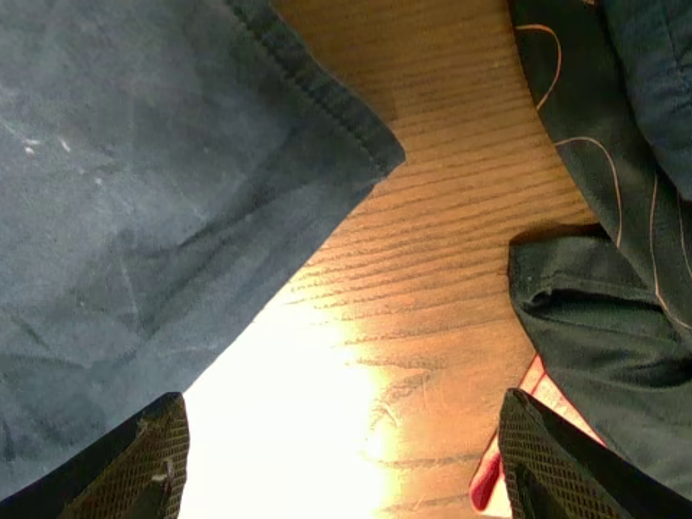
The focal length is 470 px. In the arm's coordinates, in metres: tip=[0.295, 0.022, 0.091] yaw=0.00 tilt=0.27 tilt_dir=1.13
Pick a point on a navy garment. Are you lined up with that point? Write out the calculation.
Navy garment: pixel (134, 156)
Where the gripper would land: (312, 293)
Offset right in the image ~ -0.067 m
Offset up in the image ~ 0.056 m
Image right, in the arm's axes = (cos(yaw), sin(yaw)) = (cos(0.00), sin(0.00)) = (1.000, 0.000)
Image up, in the arm's axes = (-sin(yaw), cos(yaw)) = (0.000, 1.000)
Move = offset right * image right + offset up * image up = -0.067 * (1.000, 0.000) + 0.056 * (0.000, 1.000) = (-0.067, 0.056) m
New position = tip + move = (0.295, 0.022) + (-0.067, 0.056) = (0.228, 0.078) m
Length of the move = sqrt((-0.067)**2 + 0.056**2) = 0.087 m
Lined up (within 0.02 m)? 0.087 >= 0.02, so no
